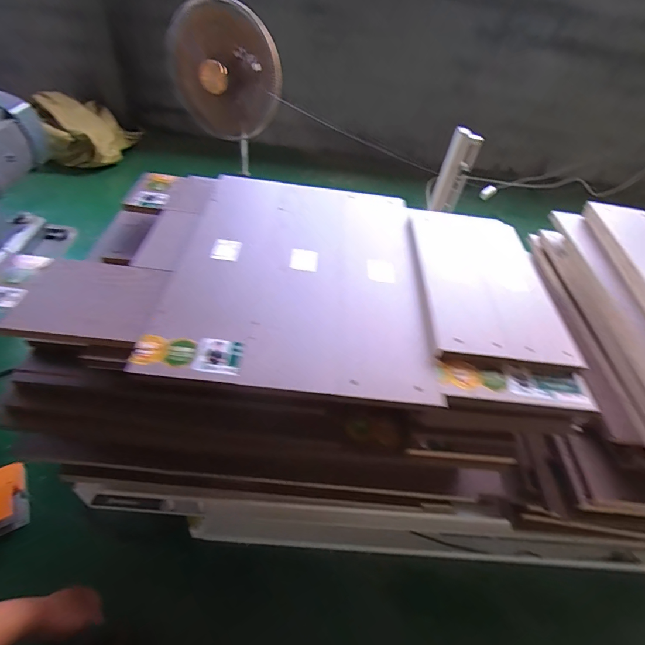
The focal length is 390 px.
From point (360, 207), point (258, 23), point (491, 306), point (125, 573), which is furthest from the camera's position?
point (258, 23)

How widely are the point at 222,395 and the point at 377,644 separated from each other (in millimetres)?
1309

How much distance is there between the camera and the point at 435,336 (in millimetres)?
636

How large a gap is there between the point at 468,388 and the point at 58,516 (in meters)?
1.451

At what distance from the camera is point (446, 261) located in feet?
2.593

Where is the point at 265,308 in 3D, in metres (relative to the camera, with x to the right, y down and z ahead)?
(-0.097, -0.024, 0.659)

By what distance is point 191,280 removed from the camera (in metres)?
0.689

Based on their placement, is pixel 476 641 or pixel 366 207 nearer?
pixel 366 207

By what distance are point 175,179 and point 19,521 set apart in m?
1.236

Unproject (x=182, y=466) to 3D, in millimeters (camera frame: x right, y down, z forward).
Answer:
(-260, 268, 723)

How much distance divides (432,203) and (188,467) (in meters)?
1.188

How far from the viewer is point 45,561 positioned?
127.8cm

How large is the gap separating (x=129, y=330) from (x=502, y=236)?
0.779 m

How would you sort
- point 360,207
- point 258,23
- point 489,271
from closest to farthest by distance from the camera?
1. point 489,271
2. point 360,207
3. point 258,23

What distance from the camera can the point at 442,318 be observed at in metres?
0.669

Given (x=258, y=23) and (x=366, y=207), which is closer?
(x=366, y=207)

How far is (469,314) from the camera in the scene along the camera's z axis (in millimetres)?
679

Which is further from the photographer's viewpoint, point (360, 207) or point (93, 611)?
point (360, 207)

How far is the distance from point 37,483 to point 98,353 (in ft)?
3.616

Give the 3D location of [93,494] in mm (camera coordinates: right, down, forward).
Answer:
(-623, 467, 1053)

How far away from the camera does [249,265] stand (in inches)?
28.99

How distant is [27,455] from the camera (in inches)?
28.57

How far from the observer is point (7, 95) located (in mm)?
1642
